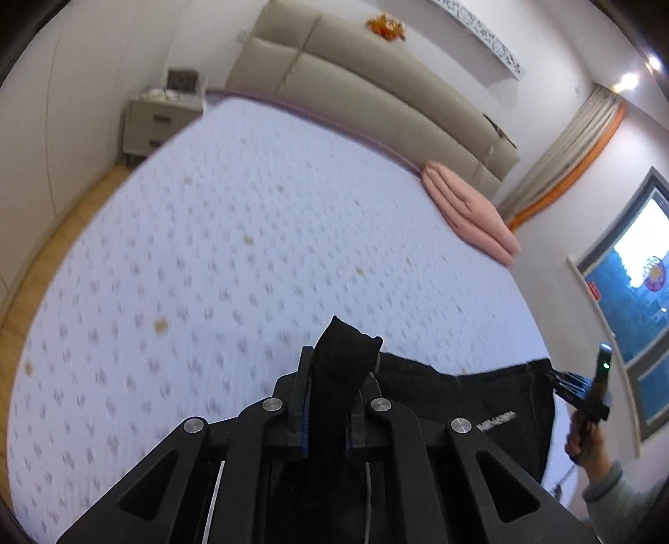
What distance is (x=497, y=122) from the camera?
50.08 inches

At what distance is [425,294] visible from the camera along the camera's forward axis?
2.004 ft

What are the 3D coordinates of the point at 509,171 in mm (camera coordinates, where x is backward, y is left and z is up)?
(-1400, -1303, 817)

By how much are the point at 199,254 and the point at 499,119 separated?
2016 millimetres

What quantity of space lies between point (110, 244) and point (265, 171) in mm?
421

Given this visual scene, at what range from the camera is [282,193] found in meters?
0.571

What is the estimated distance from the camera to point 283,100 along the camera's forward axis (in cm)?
102.6

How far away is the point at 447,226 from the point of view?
1105mm

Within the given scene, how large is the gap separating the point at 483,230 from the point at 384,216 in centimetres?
69.7

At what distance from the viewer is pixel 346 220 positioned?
2.083ft

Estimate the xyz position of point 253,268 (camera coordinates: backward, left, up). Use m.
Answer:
(-0.396, 0.119, 0.026)

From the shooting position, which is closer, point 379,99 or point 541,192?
point 379,99

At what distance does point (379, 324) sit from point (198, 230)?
0.357 meters

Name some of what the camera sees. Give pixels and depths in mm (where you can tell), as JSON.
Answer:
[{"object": "beige headboard", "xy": [376, 80], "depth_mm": 1008}, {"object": "black garment", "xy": [460, 402]}, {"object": "folded pink blanket", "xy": [473, 214], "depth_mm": 1043}, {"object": "curtain", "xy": [565, 155]}, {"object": "window", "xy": [627, 301]}, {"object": "nightstand", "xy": [159, 121], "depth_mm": 930}]

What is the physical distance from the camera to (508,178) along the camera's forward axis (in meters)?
1.595

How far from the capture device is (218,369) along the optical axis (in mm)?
276

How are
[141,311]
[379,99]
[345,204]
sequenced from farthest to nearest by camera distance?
[379,99] > [345,204] > [141,311]

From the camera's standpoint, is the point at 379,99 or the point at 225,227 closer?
the point at 225,227
